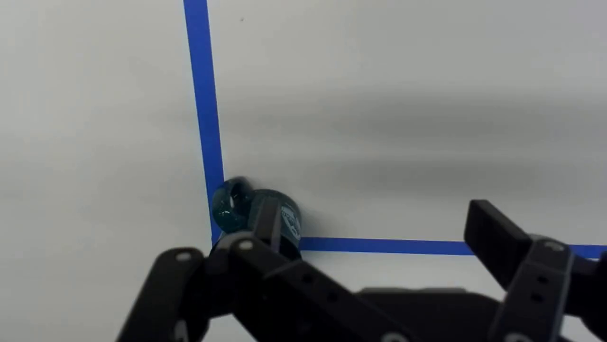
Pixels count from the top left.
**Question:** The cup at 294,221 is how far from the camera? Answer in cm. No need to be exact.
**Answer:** The depth is 42 centimeters.

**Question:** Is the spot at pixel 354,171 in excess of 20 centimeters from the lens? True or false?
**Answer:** true

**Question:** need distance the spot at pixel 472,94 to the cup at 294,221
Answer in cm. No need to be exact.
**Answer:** Straight line: 25 centimeters.

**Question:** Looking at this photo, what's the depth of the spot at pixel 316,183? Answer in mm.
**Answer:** Close to 442 millimeters.

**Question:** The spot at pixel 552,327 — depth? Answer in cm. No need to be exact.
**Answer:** Roughly 7 centimeters from the viewpoint.

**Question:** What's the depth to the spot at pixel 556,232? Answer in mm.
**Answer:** About 462 millimeters from the camera.

